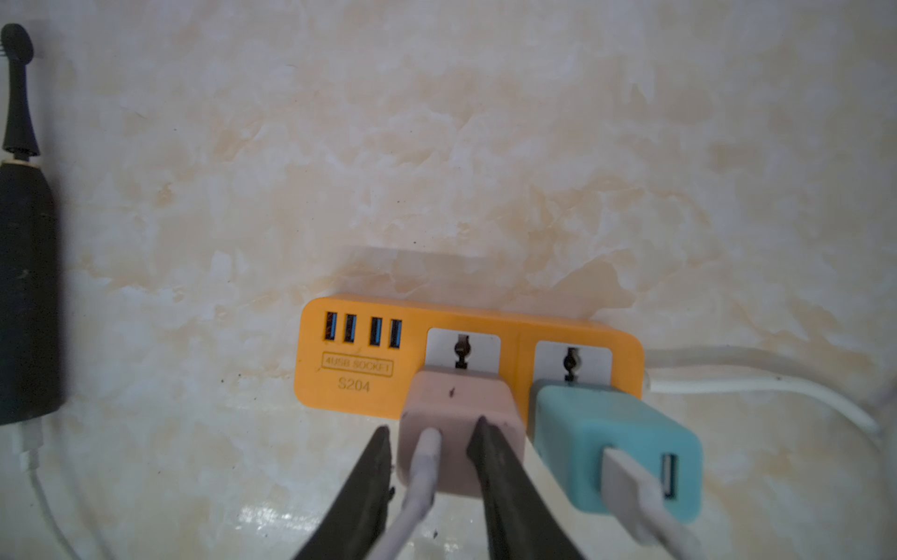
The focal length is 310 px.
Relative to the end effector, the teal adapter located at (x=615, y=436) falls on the right.
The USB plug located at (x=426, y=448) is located 0.9 centimeters from the end effector's fingertips.
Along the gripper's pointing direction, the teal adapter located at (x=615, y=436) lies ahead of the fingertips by 0.6 centimeters.
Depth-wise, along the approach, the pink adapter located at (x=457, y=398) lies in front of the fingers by 1.6 centimeters.
